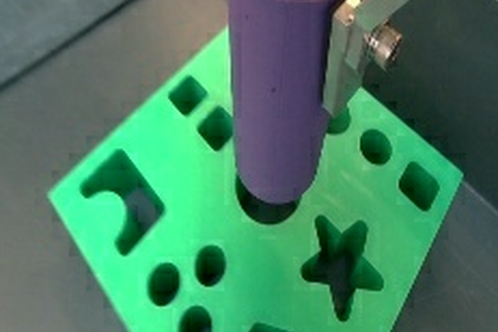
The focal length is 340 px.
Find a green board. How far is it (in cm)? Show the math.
Position in the image: (199, 279)
Edges: (86, 157), (400, 306)
Apparent size = sqrt((400 - 86)^2 + (306 - 157)^2) = 348 px
True size: about 24.1 cm
Depth = focal length * true size / apparent size = 340 * 24.1 / 348 = 23.5 cm
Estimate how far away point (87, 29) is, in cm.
39.3
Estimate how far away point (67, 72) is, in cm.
36.3
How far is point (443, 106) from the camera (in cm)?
30.8
